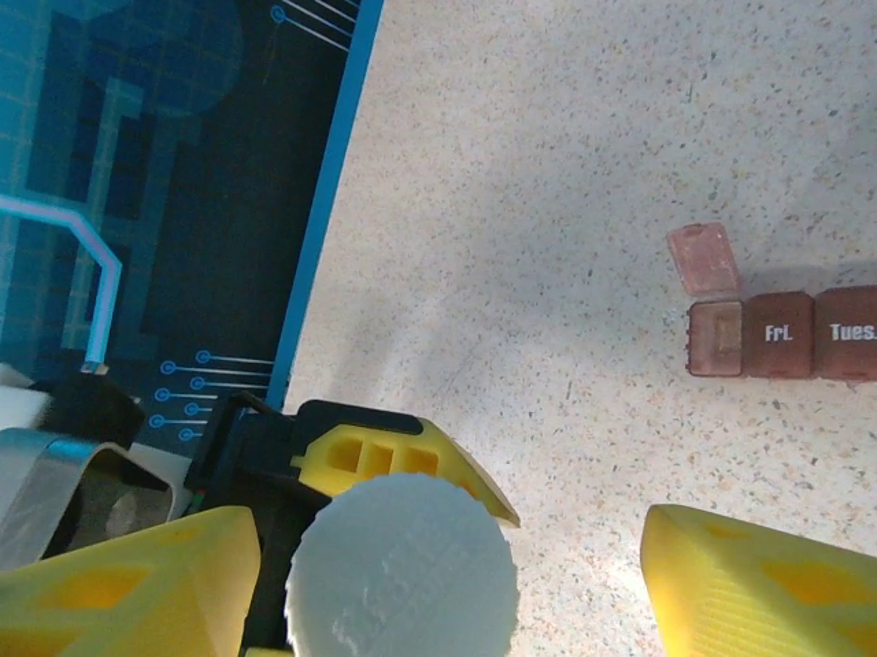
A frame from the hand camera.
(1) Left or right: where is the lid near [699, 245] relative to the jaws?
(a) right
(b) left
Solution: (a) right
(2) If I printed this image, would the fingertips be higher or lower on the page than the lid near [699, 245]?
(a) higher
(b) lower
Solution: (b) lower
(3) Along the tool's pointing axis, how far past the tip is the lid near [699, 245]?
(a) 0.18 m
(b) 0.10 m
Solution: (a) 0.18 m
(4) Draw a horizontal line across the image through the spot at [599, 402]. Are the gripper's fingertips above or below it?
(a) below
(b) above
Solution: (a) below
